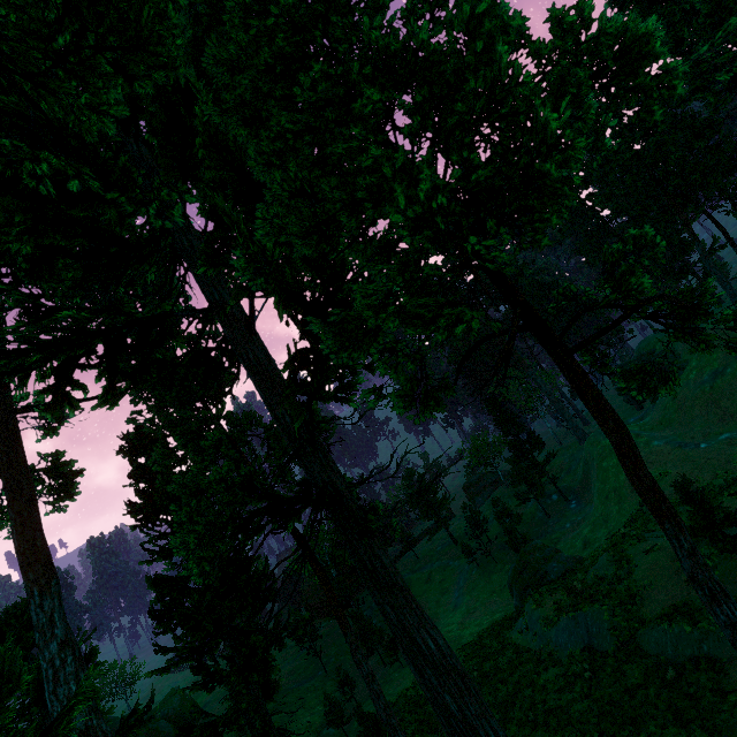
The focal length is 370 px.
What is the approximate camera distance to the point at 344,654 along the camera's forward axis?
46.0 m

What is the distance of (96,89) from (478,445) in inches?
2523

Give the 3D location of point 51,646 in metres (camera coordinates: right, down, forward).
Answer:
(-13.99, 12.26, 16.25)

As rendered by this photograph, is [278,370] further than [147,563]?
No

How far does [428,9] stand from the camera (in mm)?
6629

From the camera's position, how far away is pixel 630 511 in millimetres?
31812

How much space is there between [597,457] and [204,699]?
215 ft

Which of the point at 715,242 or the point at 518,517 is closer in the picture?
the point at 518,517

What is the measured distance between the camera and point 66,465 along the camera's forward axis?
1000 inches

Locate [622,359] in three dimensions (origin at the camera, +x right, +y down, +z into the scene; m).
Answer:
(51.90, -1.77, 75.31)

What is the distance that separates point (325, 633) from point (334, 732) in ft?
81.9

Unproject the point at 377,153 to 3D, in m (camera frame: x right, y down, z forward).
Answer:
(0.13, -3.26, 5.60)

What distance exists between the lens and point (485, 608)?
36.8m

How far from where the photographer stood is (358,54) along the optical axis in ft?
23.2

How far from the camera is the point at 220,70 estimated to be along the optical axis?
8914mm

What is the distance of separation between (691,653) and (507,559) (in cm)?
3341

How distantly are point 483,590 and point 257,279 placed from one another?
147ft

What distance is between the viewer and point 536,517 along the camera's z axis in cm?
4875

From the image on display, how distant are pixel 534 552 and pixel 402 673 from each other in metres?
18.1

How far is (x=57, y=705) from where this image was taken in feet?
50.5

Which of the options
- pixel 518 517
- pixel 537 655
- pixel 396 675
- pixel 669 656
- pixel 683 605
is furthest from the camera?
pixel 518 517

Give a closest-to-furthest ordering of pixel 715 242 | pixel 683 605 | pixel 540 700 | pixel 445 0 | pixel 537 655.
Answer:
1. pixel 445 0
2. pixel 683 605
3. pixel 540 700
4. pixel 537 655
5. pixel 715 242

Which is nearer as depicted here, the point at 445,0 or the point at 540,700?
the point at 445,0
